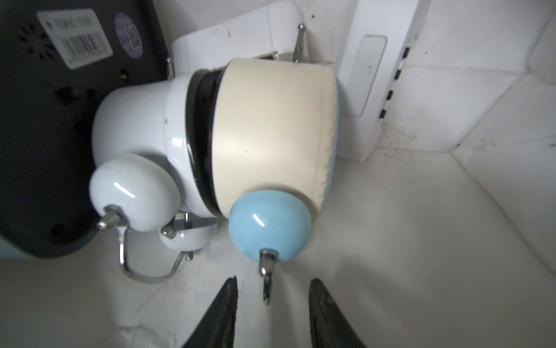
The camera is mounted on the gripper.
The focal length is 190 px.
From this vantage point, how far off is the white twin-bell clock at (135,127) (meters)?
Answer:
0.089 meters
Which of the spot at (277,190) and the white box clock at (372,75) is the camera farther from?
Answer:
the white box clock at (372,75)
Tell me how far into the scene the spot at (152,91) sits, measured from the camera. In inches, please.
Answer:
3.8 inches
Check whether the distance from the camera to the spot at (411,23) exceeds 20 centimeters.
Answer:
nope
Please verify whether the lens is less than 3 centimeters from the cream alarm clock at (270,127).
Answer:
nope
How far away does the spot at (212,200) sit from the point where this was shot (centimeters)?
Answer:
10.3 centimeters
